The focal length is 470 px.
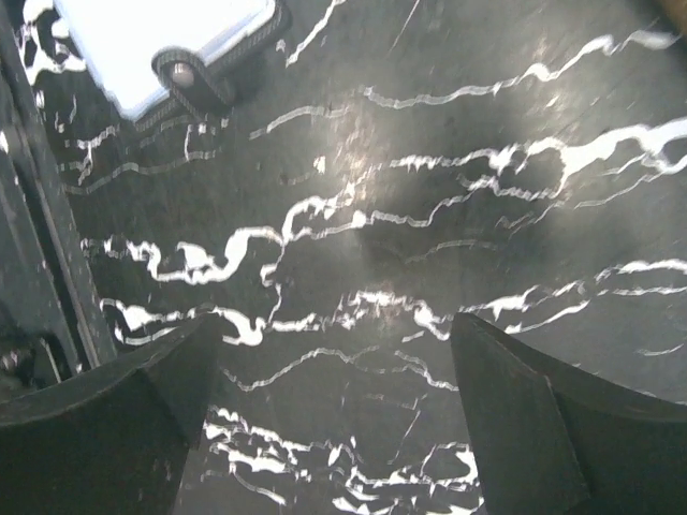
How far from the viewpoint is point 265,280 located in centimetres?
24.8

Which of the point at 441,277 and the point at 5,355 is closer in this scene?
the point at 441,277

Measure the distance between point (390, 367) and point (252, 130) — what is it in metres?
0.138

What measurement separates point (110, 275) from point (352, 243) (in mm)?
155

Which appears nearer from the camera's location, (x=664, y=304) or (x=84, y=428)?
(x=84, y=428)

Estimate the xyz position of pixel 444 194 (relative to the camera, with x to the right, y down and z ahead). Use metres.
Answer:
(0.045, -0.028, 0.209)

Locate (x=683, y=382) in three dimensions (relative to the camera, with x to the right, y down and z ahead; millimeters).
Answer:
(147, 54, 199)

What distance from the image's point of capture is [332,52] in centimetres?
20.8

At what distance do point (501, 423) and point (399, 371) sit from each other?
0.139 meters

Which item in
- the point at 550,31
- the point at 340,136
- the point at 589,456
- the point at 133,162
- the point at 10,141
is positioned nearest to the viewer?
the point at 589,456

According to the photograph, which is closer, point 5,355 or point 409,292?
point 409,292

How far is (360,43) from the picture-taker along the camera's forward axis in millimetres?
204

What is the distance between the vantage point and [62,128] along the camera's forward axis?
0.262 meters

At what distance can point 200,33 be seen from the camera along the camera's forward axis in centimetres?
21.2

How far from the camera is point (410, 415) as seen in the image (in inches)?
9.54

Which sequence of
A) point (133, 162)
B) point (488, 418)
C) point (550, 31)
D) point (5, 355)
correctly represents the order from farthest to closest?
point (5, 355) > point (133, 162) > point (550, 31) > point (488, 418)

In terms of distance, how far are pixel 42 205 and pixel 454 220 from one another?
250mm

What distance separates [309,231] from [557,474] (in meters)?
0.173

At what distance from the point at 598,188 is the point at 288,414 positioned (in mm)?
196

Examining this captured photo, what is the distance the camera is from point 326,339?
0.805 feet

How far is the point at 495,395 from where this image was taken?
0.343 ft

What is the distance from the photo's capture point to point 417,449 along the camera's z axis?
246 mm

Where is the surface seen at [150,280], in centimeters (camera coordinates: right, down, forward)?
(-11.3, 1.4, 27.1)
